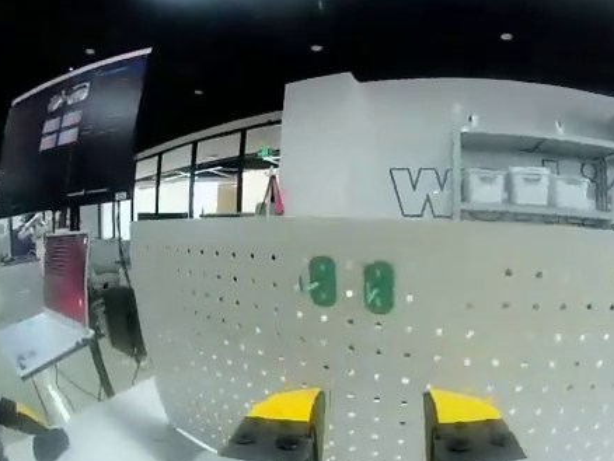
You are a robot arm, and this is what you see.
1. Compare the depth of pixel 314,18 and pixel 440,366. Which is farther?
pixel 314,18
2. i need the depth for pixel 281,306
Use feet.
0.9
3. Range to pixel 558,126 in feet?
5.0
4. checking depth order, pixel 583,140 or pixel 303,185 nearer the camera?
pixel 583,140
